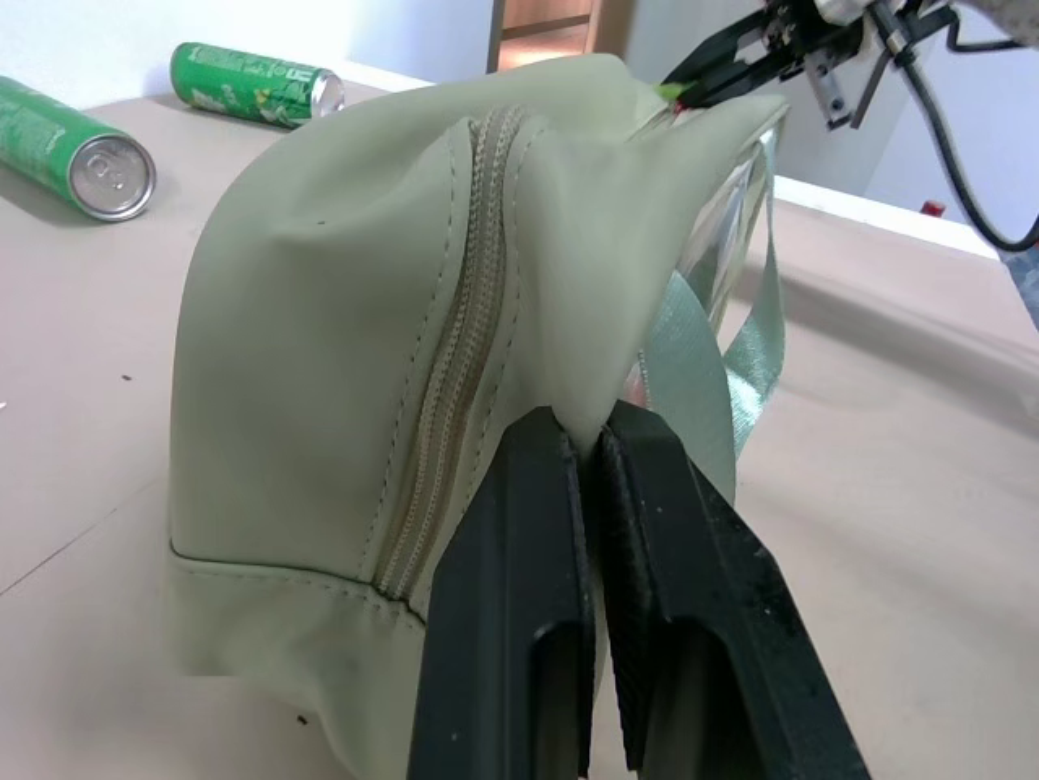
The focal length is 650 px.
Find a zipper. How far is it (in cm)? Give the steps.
Location: (474, 312)
Edges: (405, 595), (509, 108)
Size in pixels = sqrt((509 - 405)^2 + (595 - 108)^2) = 498 px
Actual size: about 8.6 cm
Distance from the camera = focal length * actual size / size in pixels = 650 * 8.6 / 498 = 11.2 cm
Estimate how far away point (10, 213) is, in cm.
38.4
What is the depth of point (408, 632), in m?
0.116
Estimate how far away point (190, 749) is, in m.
0.165
